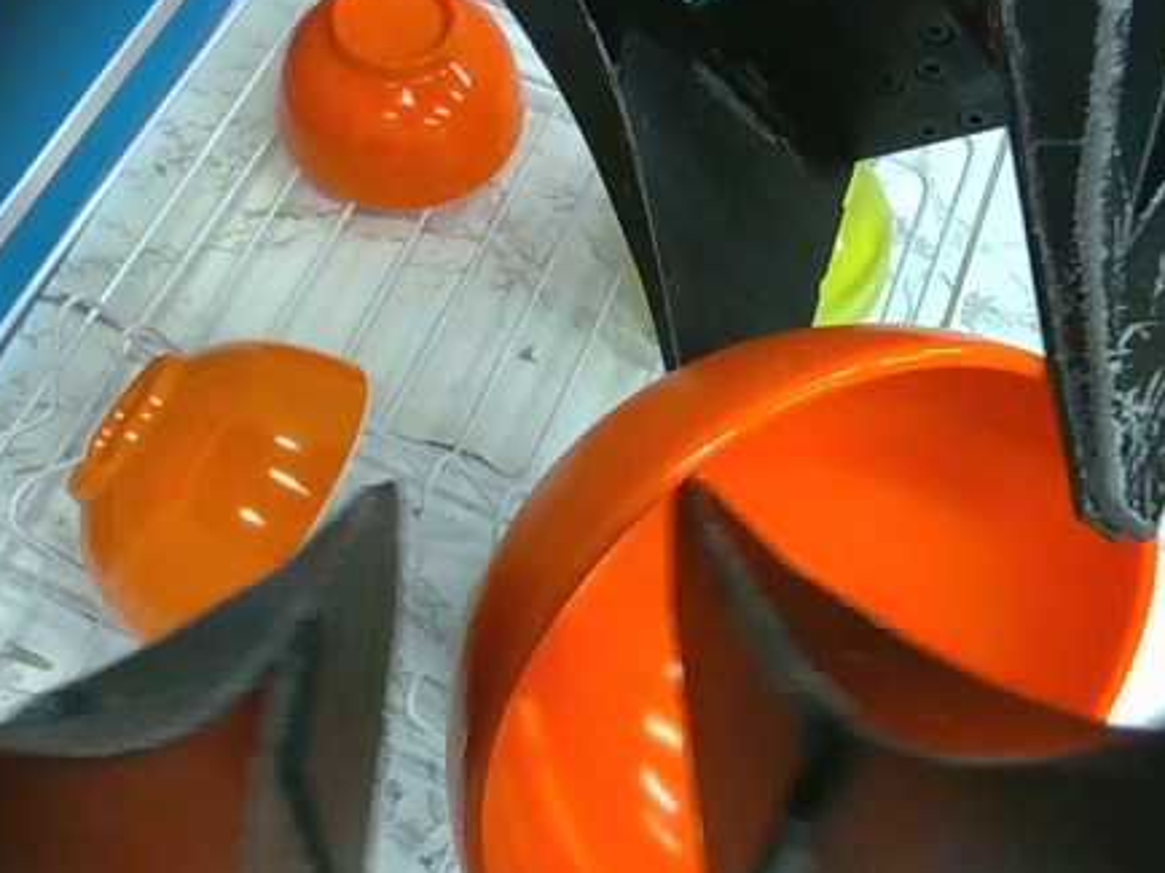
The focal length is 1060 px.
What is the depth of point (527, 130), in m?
0.51
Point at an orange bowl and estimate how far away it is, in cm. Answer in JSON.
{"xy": [403, 108], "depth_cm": 42.7}
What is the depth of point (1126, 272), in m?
0.13
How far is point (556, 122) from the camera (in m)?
0.51
